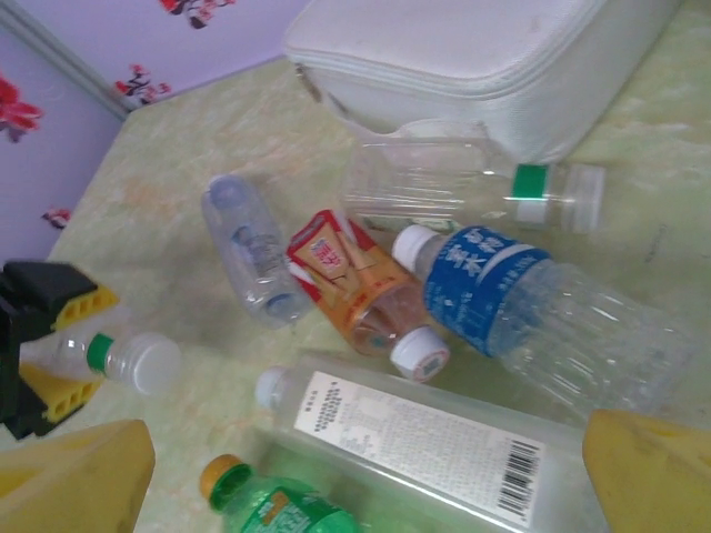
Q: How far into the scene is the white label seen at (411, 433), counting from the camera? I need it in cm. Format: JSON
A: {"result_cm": 20.4}
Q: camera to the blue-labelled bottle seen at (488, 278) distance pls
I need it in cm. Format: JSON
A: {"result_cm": 21.7}
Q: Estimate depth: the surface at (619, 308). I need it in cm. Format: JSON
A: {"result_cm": 23.1}
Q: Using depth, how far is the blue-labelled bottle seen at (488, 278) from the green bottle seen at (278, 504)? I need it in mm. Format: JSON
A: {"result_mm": 159}
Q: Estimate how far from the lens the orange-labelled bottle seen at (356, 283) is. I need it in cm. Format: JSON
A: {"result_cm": 26.2}
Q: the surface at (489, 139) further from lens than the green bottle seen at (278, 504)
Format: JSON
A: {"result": true}
